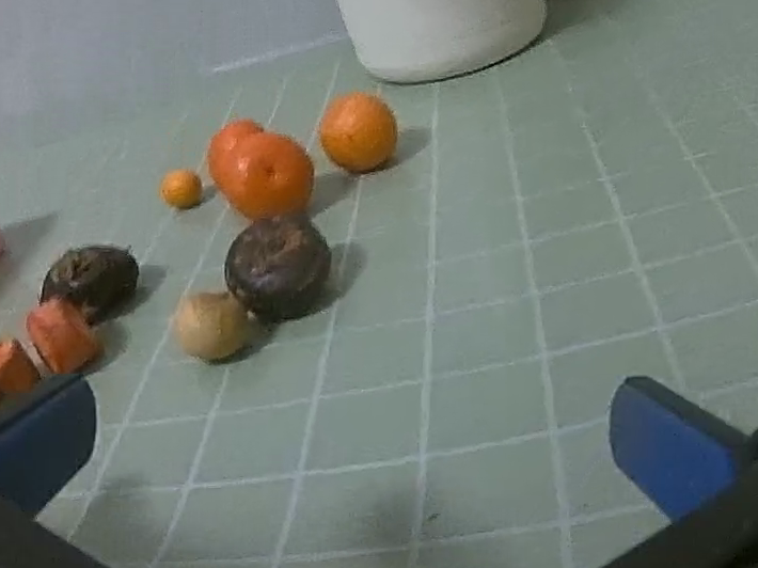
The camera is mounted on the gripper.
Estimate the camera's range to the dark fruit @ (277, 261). 29.2 cm or so.
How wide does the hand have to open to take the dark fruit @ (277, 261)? Just about 4.0 cm.
